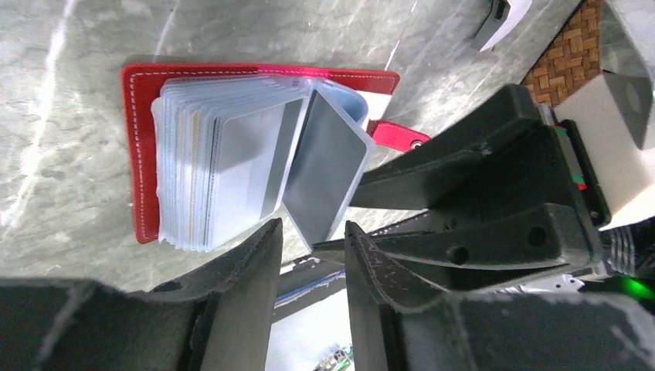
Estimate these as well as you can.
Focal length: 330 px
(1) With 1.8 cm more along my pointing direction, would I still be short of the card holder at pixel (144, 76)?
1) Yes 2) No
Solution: 1)
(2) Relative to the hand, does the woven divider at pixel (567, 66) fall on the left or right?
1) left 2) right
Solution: 2)
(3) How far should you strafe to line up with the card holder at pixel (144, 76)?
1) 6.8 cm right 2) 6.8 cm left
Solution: 2)
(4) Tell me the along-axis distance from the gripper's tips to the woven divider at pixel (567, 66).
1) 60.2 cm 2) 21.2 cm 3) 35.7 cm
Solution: 2)
